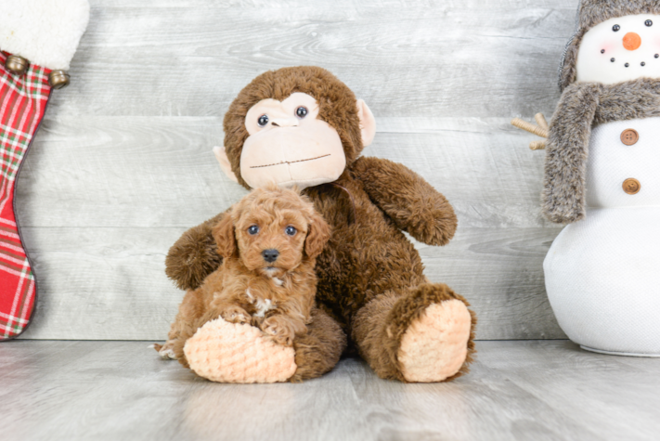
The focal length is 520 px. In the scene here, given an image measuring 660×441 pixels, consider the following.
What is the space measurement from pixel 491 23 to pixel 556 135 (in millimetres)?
394

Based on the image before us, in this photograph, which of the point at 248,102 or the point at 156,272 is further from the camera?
the point at 156,272

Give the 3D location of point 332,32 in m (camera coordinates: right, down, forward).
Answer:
(0.01, -0.43, 1.20)

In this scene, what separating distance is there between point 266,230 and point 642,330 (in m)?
0.66

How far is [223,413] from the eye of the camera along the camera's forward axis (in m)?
0.65

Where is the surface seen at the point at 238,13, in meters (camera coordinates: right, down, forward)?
(-0.21, -0.47, 1.19)

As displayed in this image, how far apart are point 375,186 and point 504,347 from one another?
45 centimetres

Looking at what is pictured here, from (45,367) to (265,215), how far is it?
1.65ft

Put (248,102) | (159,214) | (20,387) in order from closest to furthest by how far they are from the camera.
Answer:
(20,387) < (248,102) < (159,214)

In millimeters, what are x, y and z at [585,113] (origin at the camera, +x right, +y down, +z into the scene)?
(458, -192, 943)

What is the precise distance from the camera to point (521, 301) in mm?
1192

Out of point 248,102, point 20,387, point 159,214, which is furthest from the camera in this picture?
point 159,214

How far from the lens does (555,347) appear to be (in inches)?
42.3

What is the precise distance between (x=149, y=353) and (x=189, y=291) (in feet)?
0.64

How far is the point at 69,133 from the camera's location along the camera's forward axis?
1.18 metres

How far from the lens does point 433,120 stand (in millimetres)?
1200

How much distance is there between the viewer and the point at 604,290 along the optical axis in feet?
2.98

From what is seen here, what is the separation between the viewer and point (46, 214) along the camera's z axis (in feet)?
3.85

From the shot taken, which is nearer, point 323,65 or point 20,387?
point 20,387

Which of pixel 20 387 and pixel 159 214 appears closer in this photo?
pixel 20 387

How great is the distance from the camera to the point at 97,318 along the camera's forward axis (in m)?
1.17

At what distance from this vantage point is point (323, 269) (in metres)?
0.94

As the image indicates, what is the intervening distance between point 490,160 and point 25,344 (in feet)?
3.60
